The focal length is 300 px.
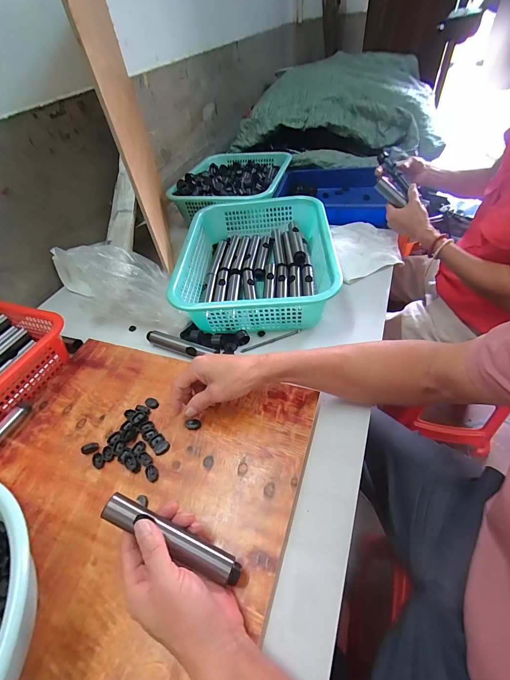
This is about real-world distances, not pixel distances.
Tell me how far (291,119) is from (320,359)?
97.0 cm

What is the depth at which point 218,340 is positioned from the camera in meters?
0.542

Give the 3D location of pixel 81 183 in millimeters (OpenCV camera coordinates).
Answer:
(-414, -374, 720)

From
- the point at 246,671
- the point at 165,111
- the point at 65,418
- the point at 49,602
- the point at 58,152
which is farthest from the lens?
the point at 165,111

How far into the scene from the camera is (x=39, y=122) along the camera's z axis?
622 millimetres

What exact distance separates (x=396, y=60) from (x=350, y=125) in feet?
1.641

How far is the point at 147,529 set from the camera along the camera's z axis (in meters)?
0.292

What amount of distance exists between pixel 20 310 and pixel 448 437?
45.26 inches

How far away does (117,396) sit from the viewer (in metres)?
0.494

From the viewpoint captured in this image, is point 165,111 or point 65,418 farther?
point 165,111

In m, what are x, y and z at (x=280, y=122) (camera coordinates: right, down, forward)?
(0.088, -0.752, 1.045)

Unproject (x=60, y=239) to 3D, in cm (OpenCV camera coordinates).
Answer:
(-45.9, -23.7, 71.1)

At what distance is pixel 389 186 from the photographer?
2.137 ft

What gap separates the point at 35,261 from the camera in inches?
26.43

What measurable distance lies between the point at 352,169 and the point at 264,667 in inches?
41.83

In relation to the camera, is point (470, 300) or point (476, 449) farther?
point (476, 449)

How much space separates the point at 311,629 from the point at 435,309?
0.675m

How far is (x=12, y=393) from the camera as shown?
47.1 cm

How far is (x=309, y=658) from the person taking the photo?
10.92 inches

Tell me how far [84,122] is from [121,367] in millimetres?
594

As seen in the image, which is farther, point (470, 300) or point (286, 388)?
point (470, 300)

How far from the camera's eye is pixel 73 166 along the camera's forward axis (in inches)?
27.38

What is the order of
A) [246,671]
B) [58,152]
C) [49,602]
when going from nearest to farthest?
[246,671] < [49,602] < [58,152]
